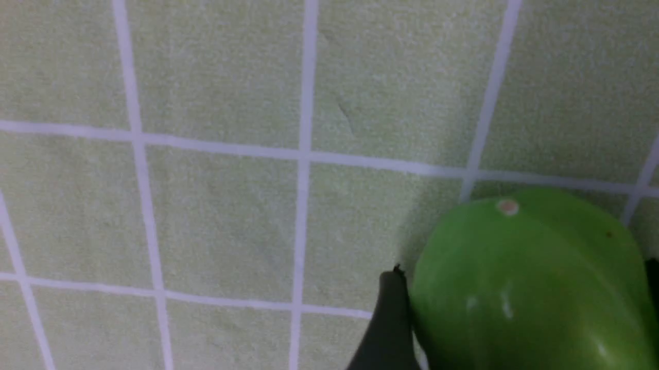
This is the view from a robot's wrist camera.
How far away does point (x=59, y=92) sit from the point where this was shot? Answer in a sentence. Measured from the camera, point (x=59, y=92) is 105 millimeters away.
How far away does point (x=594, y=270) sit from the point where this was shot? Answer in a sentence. Measured from the camera, point (x=594, y=270) is 86 millimeters away.
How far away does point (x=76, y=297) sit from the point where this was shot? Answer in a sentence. Measured from the camera, point (x=76, y=297) is 134 millimeters away.
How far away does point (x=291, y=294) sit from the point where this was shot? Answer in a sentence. Measured from the camera, point (x=291, y=294) is 130 millimeters away.
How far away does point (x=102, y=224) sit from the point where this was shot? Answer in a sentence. Measured from the camera, point (x=102, y=224) is 122 millimeters away.
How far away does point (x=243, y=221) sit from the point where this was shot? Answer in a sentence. Measured from the camera, point (x=243, y=221) is 119 millimeters away.
